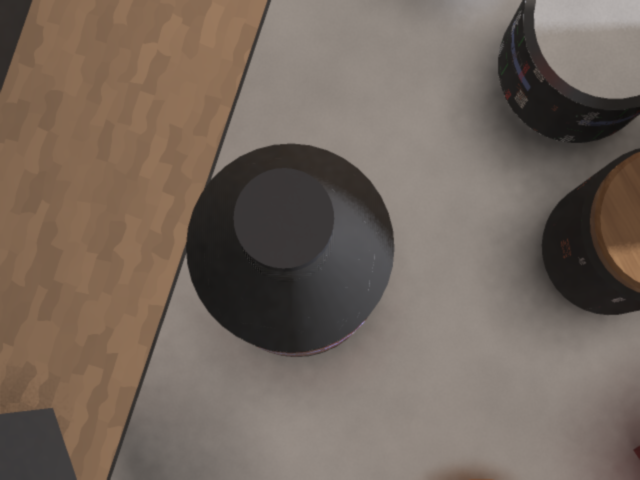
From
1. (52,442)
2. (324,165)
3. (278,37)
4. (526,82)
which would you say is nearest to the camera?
(324,165)

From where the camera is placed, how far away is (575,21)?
71.3 cm

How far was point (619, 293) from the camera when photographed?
27.15 inches

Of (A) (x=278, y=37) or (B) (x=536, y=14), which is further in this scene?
(A) (x=278, y=37)

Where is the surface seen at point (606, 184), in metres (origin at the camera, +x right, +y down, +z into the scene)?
(0.111, -0.022, 0.671)

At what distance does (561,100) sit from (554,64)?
0.02 metres

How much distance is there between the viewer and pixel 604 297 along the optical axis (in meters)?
0.72

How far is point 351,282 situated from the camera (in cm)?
60.1

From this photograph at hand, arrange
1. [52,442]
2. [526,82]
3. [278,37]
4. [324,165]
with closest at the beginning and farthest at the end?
[324,165]
[52,442]
[526,82]
[278,37]

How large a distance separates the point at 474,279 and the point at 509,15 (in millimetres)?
127

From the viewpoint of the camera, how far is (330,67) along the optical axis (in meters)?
0.82

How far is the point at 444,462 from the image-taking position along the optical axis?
0.81 meters

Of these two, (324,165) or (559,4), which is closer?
(324,165)

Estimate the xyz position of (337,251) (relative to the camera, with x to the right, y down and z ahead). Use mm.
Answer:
(6, 4, 581)

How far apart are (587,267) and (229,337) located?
0.626ft

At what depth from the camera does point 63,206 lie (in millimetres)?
1591

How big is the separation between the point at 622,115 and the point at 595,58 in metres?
0.04

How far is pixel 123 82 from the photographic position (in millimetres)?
1600

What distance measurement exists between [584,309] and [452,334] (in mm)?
63

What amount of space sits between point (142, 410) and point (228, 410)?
0.04m

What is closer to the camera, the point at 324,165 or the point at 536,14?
the point at 324,165

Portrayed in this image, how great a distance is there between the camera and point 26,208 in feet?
5.22

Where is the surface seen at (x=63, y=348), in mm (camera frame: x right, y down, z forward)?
(-235, 99, 1580)
